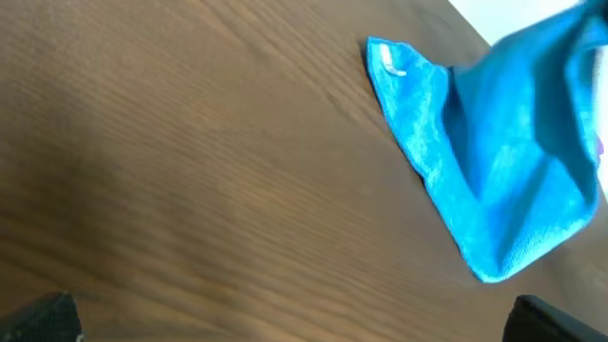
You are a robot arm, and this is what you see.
1. I want to know the distance between the gripper fingertips and the blue cloth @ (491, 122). Give it in cm.
39.2 cm
